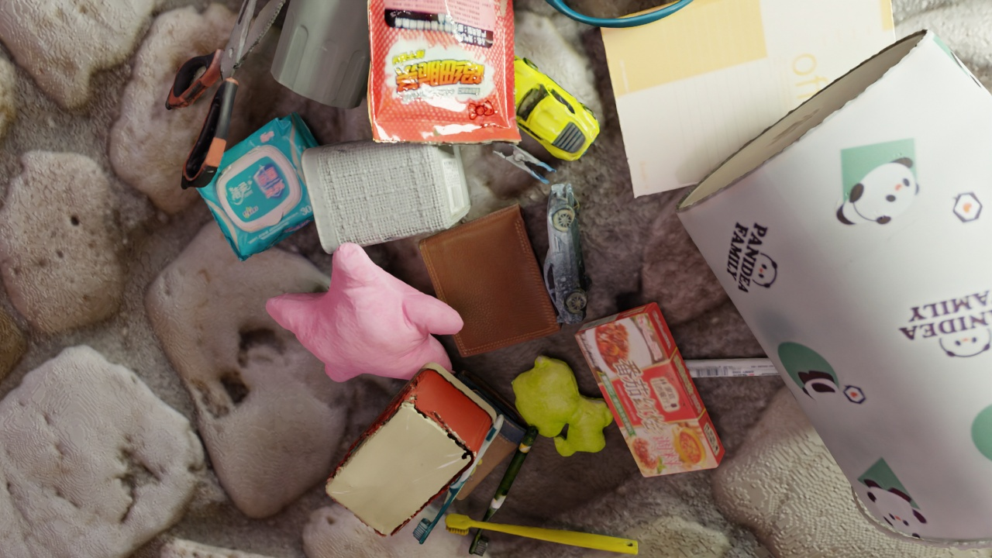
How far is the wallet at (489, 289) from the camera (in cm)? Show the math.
Edge pixels: (467, 221), (509, 346)
Actual size ≈ 12.0 cm
Apparent size = √((509 − 467)² + (346 − 221)²) = 132 px
Focal length ≈ 710 px
Depth = focal length × actual size / apparent size = 710 × 12.0 / 132 = 64.5 cm
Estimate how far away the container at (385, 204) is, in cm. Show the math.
Edge pixels: (310, 203), (463, 172)
Actual size ≈ 13.5 cm
Apparent size = √((463 − 310)² + (203 − 172)²) = 156 px
Depth = focal length × actual size / apparent size = 710 × 13.5 / 156 = 61.4 cm
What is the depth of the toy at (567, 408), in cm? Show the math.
Edge pixels: (524, 371), (602, 449)
Actual size ≈ 10.2 cm
Apparent size = √((602 − 524)² + (449 − 371)²) = 110 px
Depth = focal length × actual size / apparent size = 710 × 10.2 / 110 = 65.8 cm
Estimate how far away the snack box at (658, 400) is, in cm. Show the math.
Edge pixels: (613, 315), (687, 471)
Actual size ≈ 15.3 cm
Apparent size = √((687 − 613)² + (471 − 315)²) = 173 px
Depth = focal length × actual size / apparent size = 710 × 15.3 / 173 = 62.8 cm
